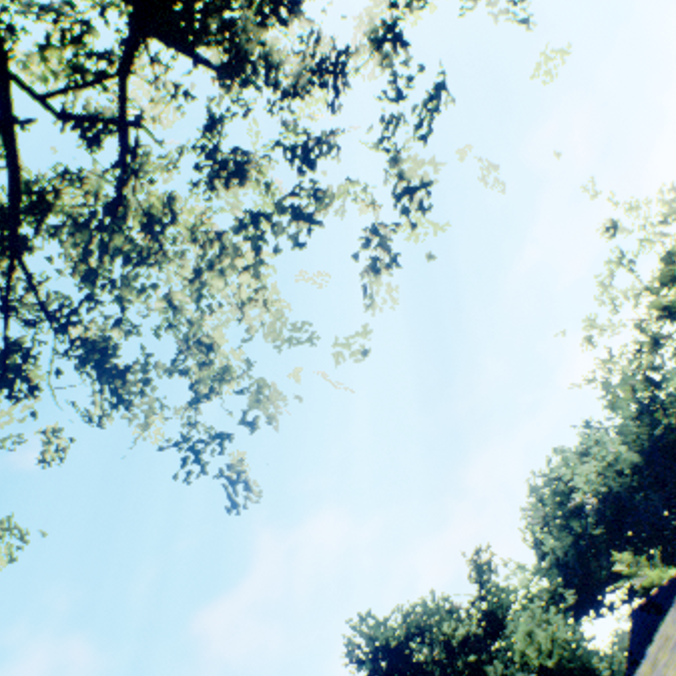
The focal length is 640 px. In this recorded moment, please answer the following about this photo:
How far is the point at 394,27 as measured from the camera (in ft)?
27.6

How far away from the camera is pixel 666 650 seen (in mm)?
17977

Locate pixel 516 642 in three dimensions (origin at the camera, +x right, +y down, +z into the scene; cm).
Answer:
(1416, 2419, 4747)

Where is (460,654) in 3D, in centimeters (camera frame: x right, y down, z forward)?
(1094, 2829, 5326)

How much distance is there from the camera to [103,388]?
1231 centimetres

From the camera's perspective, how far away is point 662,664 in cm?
1776

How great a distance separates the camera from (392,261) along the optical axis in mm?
7035

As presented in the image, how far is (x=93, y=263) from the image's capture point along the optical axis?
12.9m

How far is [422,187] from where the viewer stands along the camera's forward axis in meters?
6.79

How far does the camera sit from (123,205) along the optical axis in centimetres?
1143

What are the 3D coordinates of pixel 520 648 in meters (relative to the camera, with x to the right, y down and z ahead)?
(13.56, 23.09, 44.36)

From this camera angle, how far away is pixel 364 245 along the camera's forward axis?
7206 mm
